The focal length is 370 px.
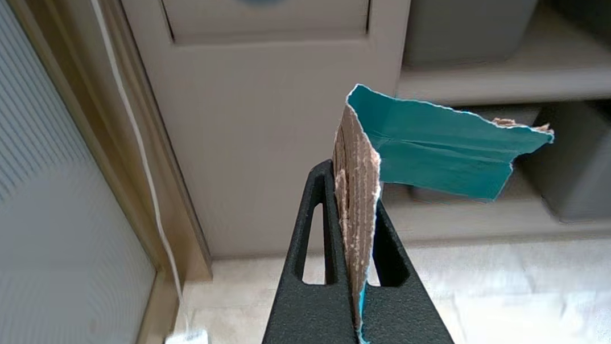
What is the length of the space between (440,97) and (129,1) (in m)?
0.521

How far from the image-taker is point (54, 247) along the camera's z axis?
0.491m

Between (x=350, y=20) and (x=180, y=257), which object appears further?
(x=180, y=257)

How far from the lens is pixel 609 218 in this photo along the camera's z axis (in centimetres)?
95.2

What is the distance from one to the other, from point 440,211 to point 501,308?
0.277 metres

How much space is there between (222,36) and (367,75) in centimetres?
23.7

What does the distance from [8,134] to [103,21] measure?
178mm

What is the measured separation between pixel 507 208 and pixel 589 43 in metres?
0.423

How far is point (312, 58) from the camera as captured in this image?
1.979 ft

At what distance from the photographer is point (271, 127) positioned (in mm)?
690

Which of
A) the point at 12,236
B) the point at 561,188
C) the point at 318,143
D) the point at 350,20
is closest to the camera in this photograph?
the point at 12,236

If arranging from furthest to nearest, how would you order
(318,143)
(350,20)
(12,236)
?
1. (318,143)
2. (350,20)
3. (12,236)

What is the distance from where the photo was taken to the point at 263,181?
0.780 meters

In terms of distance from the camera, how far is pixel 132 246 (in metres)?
0.712

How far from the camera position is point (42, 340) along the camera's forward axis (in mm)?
460

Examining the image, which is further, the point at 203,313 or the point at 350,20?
the point at 203,313

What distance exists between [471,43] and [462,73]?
55mm

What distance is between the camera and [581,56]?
0.772 m

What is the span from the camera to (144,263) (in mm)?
762

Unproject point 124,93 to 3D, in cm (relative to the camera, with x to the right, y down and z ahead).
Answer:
(-26.1, -11.3, 54.9)

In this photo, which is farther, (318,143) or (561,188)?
(561,188)

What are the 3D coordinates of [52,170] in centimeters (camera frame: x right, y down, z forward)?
(-33.5, -0.2, 49.7)

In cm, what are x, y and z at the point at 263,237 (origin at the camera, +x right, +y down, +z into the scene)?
(-10.3, 15.7, 90.6)
